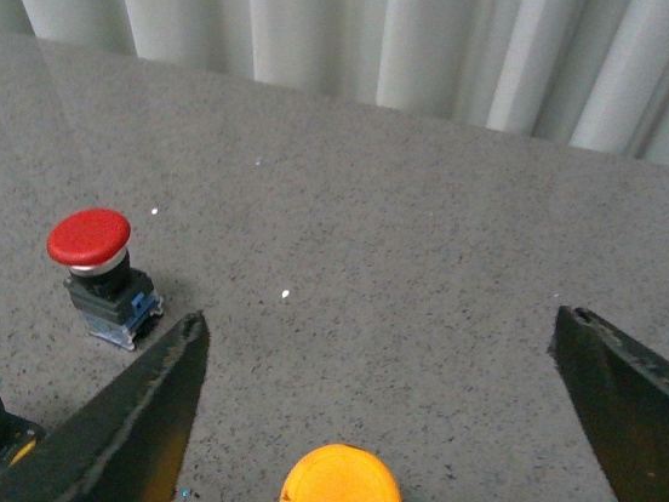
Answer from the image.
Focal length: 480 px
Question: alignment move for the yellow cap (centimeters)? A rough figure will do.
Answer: Left 0 cm and down 8 cm

